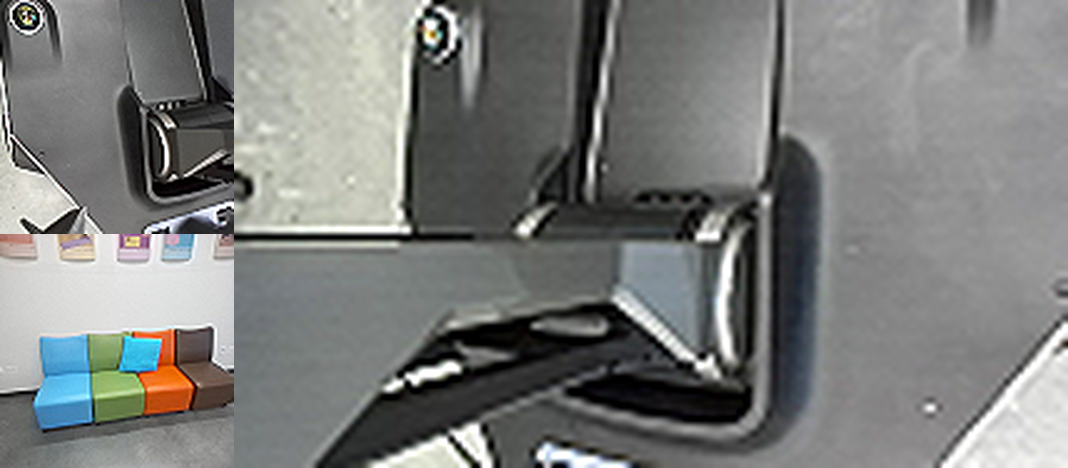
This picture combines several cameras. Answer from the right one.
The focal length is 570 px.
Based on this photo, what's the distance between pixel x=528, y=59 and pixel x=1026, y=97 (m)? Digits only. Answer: 0.415
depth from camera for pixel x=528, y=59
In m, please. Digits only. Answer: 0.553
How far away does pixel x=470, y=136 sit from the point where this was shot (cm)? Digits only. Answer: 58.6
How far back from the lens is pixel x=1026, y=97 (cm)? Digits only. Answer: 35.7
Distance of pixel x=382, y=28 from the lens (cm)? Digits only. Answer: 103.8
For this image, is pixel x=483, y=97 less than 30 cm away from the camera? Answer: no
